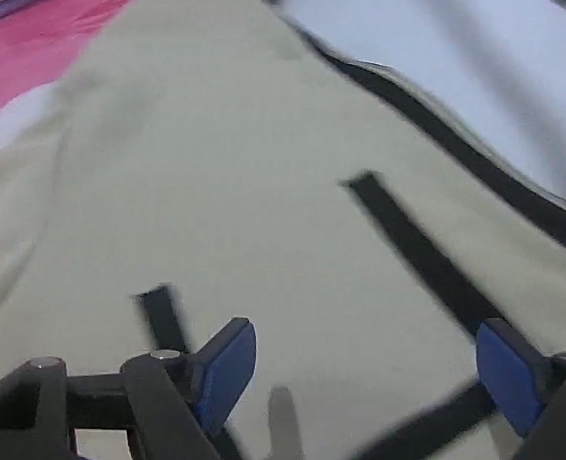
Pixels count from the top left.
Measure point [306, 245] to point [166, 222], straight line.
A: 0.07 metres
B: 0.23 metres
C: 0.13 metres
A
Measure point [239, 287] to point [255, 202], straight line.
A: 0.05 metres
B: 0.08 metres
A
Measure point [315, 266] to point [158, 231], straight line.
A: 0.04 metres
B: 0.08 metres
B
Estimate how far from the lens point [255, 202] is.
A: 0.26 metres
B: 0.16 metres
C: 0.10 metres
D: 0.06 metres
A
